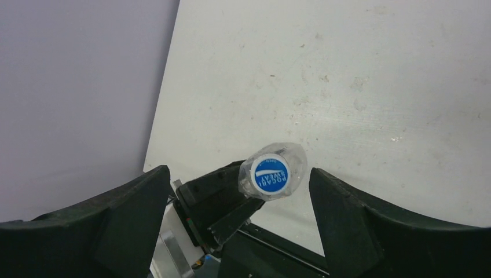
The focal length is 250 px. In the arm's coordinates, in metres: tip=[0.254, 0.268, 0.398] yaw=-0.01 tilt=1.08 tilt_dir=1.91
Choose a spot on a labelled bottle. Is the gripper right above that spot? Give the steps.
Labelled bottle: pixel (271, 172)
Going straight down, the gripper lands at: (268, 168)
Offset right in the picture: about 0.002 m
Offset up in the picture: about -0.003 m
Picture right, in the arm's axes = (cos(yaw), sin(yaw)) = (cos(-0.01), sin(-0.01)) = (1.000, -0.010)
Picture up, in the arm's axes = (-sin(yaw), cos(yaw)) = (0.010, 1.000)
Move = offset right * picture right + offset up * picture up = 0.002 * (1.000, -0.010) + (-0.003) * (0.010, 1.000) = (0.002, -0.003) m
Goal = tip + move = (0.254, 0.268) + (0.002, -0.003) = (0.256, 0.265) m
Distance to move = sqrt(0.002^2 + (-0.003)^2) = 0.004 m
Lined up (within 0.02 m)? 0.004 < 0.02, so yes
